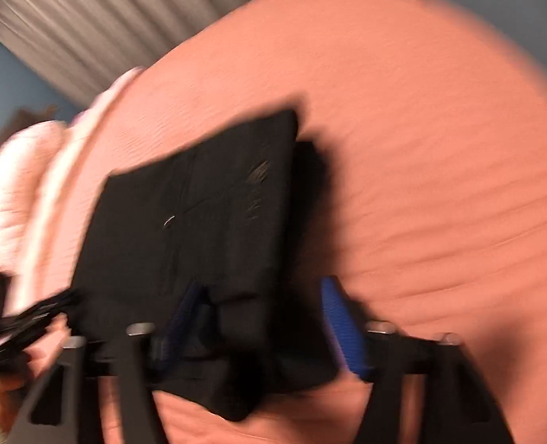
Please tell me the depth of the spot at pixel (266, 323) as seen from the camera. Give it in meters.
0.101 meters, roughly.
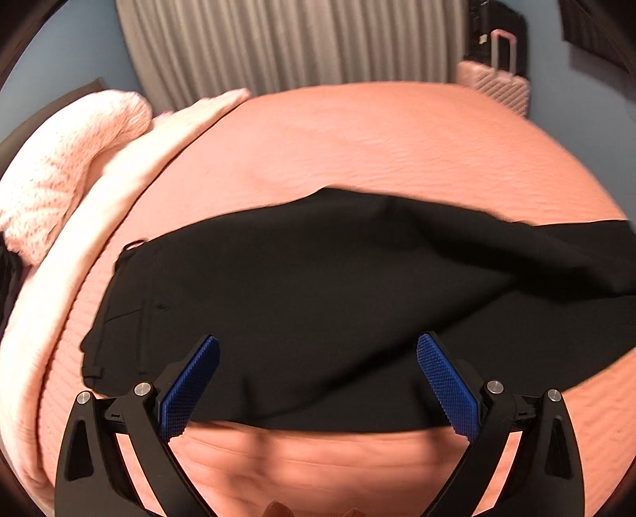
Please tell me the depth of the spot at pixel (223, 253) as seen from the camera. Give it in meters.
0.235 meters, roughly.
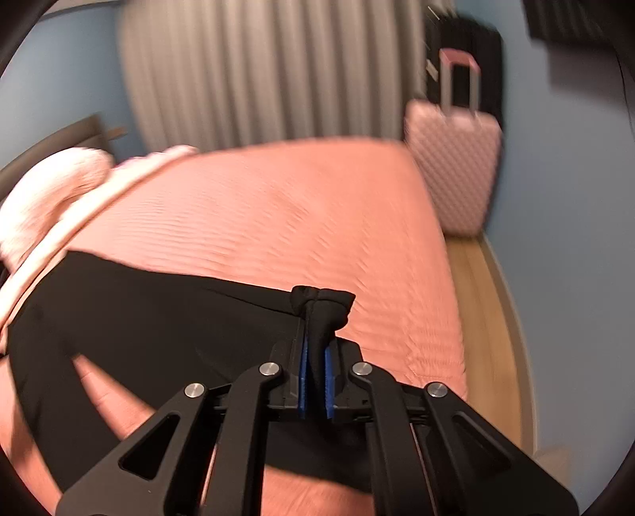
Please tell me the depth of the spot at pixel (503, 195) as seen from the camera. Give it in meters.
0.825 meters, roughly.
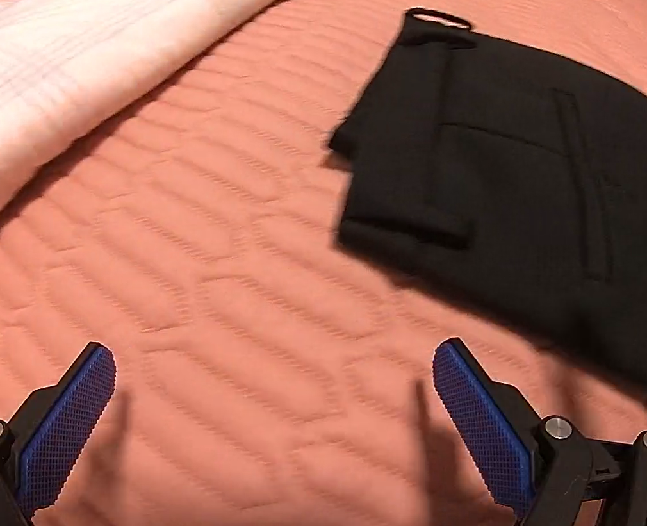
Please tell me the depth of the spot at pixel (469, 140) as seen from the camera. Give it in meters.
0.175 meters, roughly.
